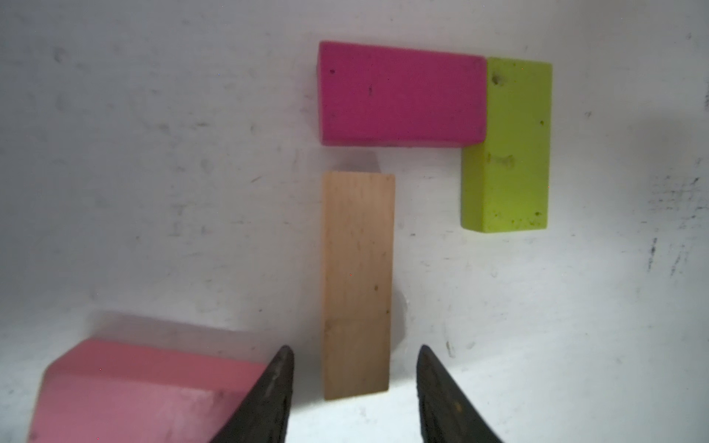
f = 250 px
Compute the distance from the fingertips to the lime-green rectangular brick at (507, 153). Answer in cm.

9.3 cm

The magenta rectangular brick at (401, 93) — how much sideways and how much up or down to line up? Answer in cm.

right 1.6 cm, then up 8.5 cm

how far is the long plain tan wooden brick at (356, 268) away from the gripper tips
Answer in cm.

3.5 cm

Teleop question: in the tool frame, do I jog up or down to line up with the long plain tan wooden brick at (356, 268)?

up

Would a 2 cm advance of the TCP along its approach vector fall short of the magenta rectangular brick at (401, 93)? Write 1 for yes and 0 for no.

1

